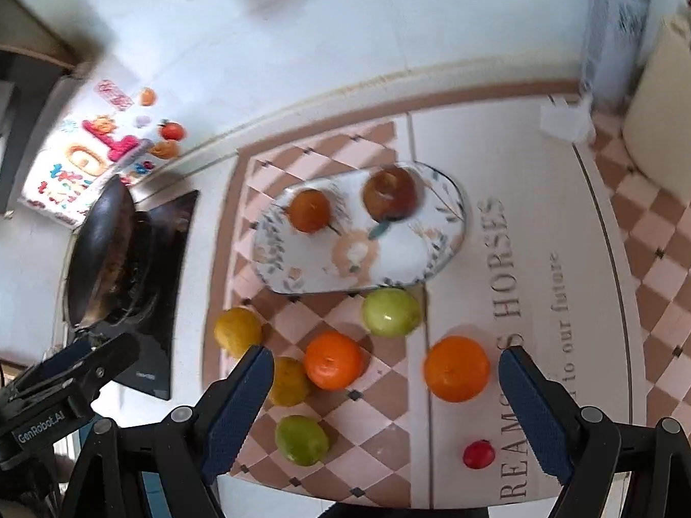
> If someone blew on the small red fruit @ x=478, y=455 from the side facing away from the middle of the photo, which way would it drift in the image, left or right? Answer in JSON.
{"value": "left"}
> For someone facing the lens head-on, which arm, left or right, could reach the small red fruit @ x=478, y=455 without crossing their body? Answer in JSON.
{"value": "left"}
